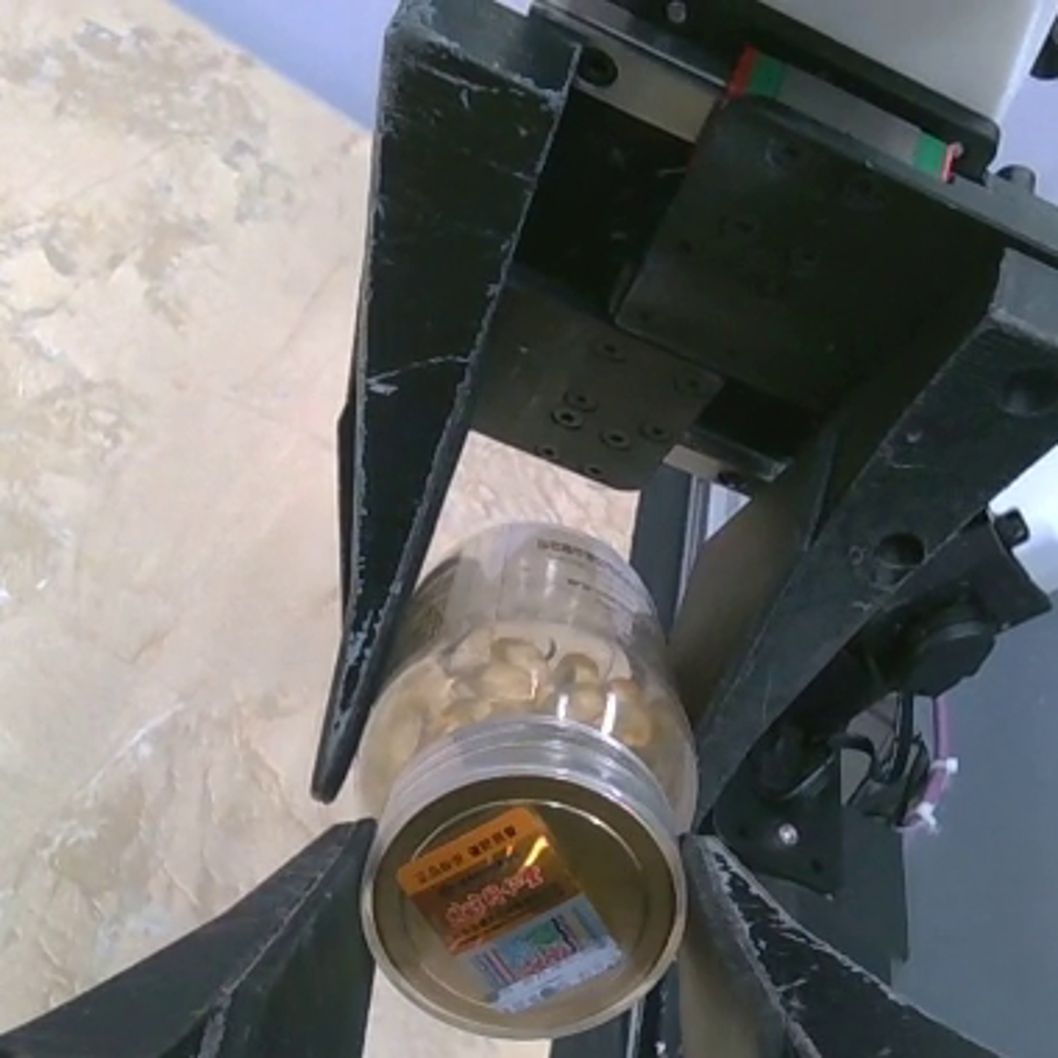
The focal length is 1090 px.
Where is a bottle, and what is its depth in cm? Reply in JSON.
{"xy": [527, 767], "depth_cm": 12.5}
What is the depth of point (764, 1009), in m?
0.085
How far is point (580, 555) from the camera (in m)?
0.183
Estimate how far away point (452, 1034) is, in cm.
35.5
